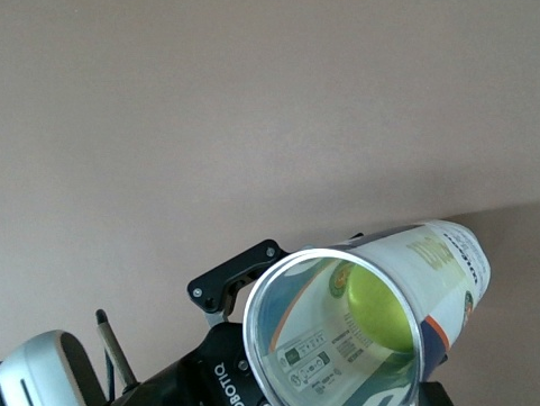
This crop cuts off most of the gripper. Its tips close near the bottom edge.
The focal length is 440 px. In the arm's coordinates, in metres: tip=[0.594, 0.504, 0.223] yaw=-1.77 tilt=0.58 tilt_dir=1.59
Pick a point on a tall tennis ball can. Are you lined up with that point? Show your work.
Tall tennis ball can: at (353, 321)
Spot straight below the gripper: (389, 305)
Error right in the image ~ -0.019 m
Error up in the image ~ -0.011 m
Image right, in the arm's axes = (cos(yaw), sin(yaw)) = (cos(-1.77), sin(-1.77)) = (-0.198, -0.980)
Image up, in the arm's axes = (-sin(yaw), cos(yaw)) = (0.980, -0.198)
Move = error right * image right + error up * image up = -0.019 * (-0.198, -0.980) + (-0.011) * (0.980, -0.198) = (-0.007, 0.021) m
Goal = tip + move = (0.594, 0.504) + (-0.007, 0.021) = (0.587, 0.525) m
Length of the move = sqrt((-0.007)**2 + 0.021**2) = 0.022 m
Lined up (within 0.02 m)? 0.022 >= 0.02, so no
